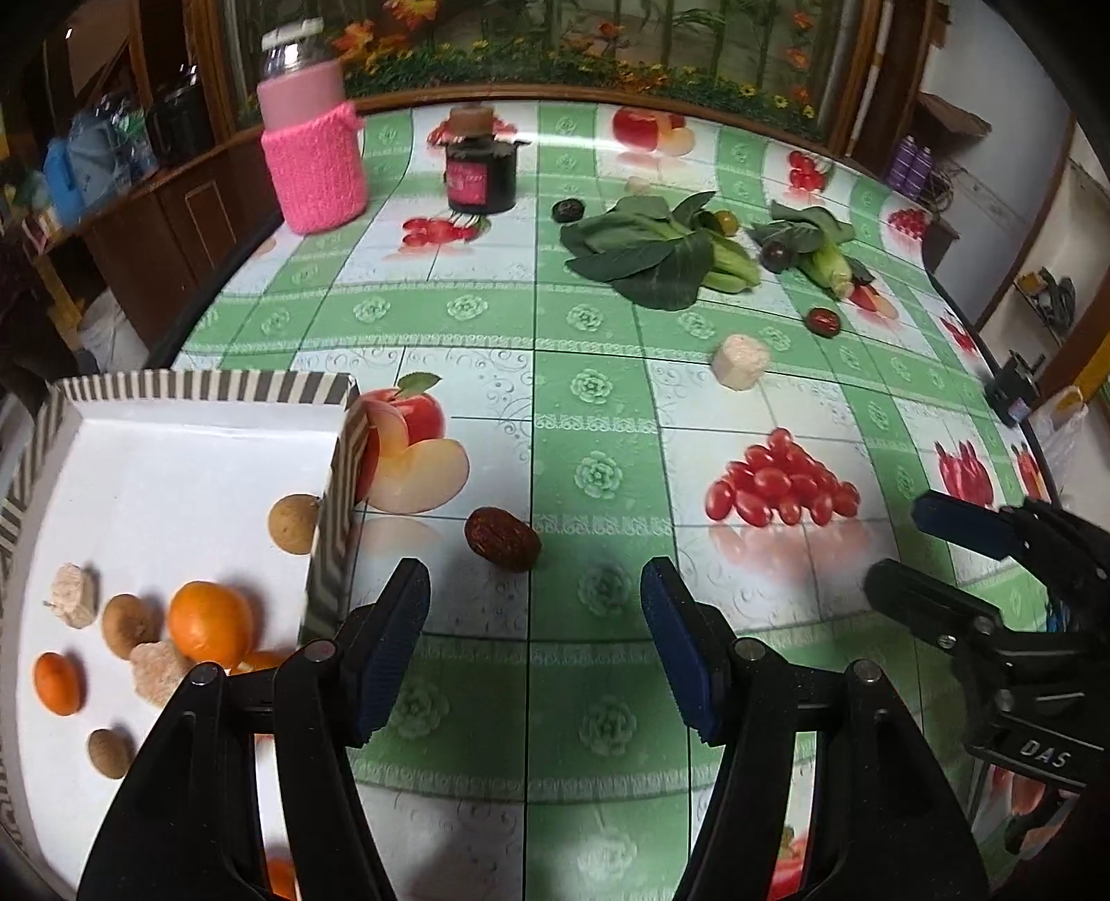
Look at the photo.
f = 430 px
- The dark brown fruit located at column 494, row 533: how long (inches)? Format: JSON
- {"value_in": 1.1}
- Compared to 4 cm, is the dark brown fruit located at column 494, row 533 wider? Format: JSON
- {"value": false}
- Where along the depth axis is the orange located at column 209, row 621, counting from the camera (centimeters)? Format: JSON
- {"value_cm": 10.4}
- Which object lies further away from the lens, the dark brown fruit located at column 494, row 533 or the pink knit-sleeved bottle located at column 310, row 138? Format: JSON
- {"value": "pink knit-sleeved bottle"}
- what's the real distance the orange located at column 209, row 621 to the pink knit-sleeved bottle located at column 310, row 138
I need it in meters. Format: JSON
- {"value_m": 0.310}
